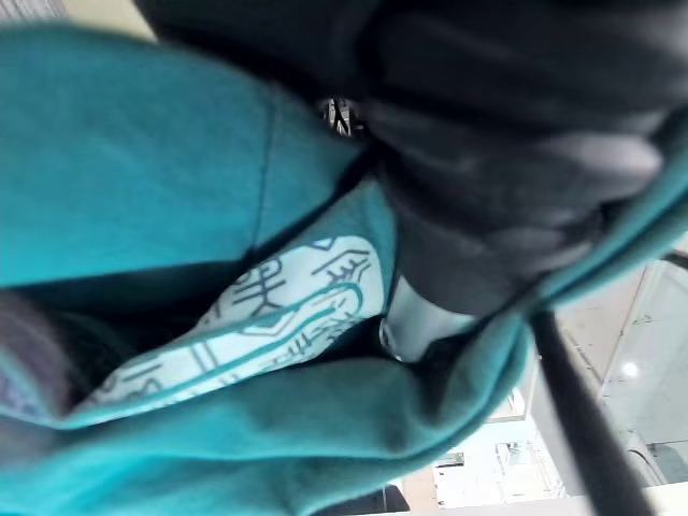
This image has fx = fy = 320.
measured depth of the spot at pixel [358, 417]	8 centimeters.
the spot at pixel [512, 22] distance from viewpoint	4 centimeters.
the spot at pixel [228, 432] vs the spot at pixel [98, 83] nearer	The spot at pixel [98, 83].
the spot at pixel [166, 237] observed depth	6 centimeters.
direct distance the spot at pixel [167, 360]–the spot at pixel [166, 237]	3 centimeters.
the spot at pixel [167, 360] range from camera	7 centimeters.
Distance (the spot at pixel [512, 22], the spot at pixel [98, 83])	6 centimeters.
